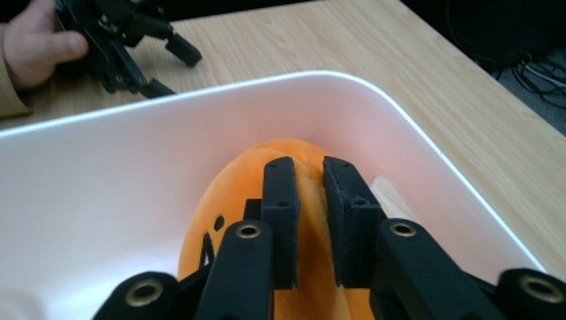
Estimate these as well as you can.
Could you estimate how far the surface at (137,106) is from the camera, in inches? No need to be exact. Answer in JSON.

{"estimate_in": 5}

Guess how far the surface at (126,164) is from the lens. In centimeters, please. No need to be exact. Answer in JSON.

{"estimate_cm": 15}

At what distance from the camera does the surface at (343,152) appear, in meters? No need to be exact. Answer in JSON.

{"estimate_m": 0.18}

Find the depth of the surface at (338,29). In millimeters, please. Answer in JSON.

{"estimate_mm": 446}

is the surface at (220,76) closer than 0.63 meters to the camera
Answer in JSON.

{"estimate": true}

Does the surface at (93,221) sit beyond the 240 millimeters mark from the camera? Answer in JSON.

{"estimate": false}

